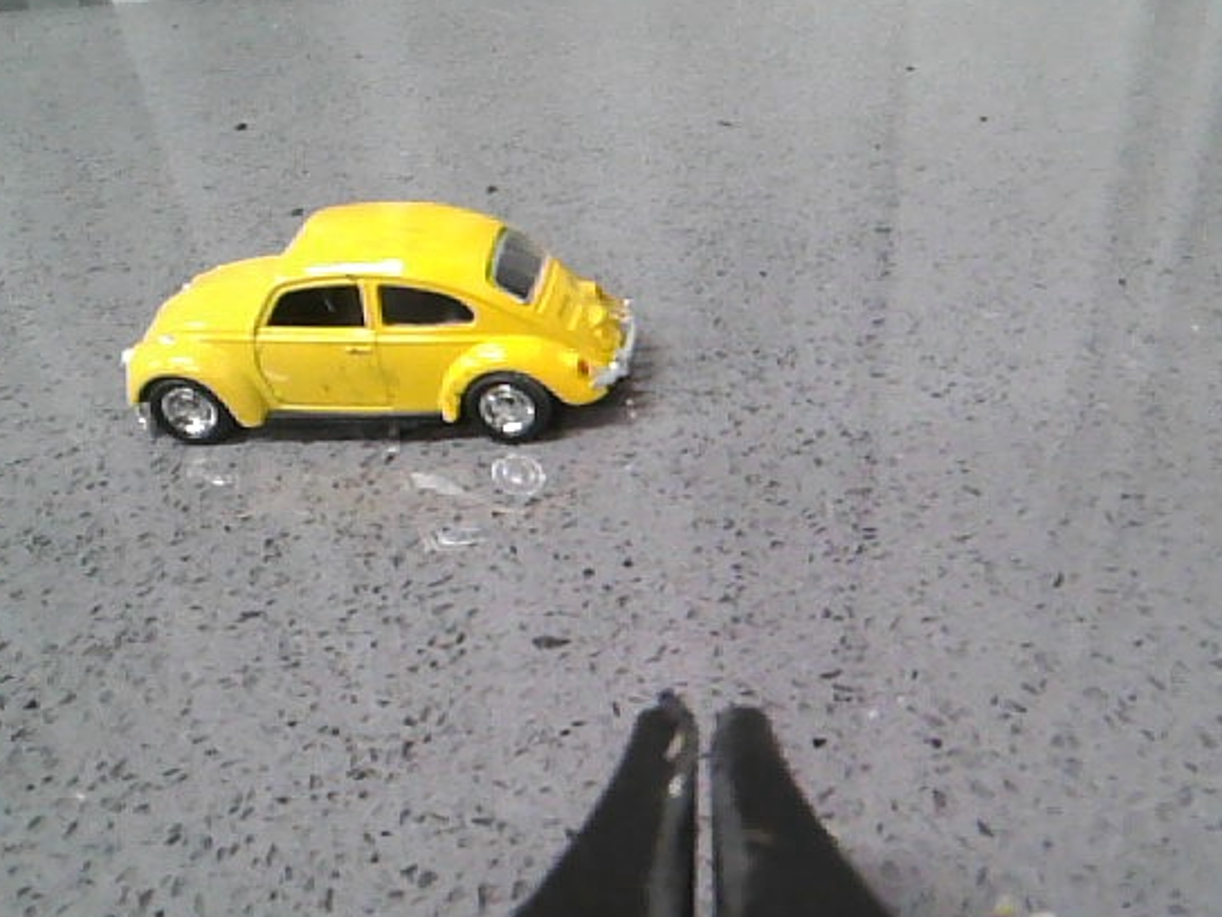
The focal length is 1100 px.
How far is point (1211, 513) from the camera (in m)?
0.210
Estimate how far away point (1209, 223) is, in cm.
31.0
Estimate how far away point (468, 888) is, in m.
0.154
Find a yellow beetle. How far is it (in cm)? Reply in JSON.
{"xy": [400, 309], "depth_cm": 22.7}
